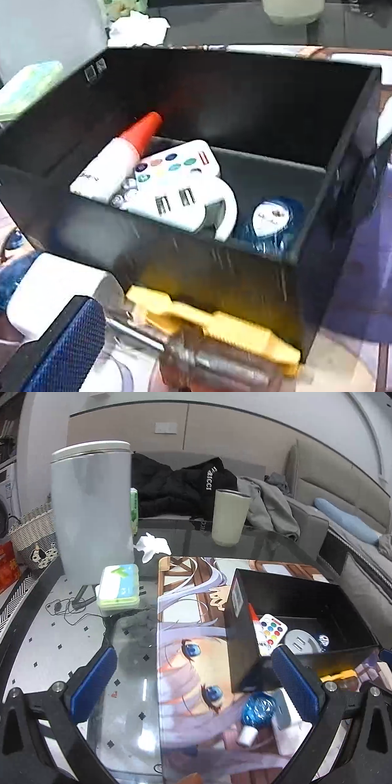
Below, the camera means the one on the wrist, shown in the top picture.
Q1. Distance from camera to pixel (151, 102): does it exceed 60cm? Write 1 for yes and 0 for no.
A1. 0

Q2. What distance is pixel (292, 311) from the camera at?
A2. It's 11.9cm away.

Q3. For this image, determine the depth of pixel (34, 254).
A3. Looks like 21.6cm.

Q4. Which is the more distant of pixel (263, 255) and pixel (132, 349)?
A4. Pixel (132, 349), it's more distant.

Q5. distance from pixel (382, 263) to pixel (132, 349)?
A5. It's about 12.3cm.

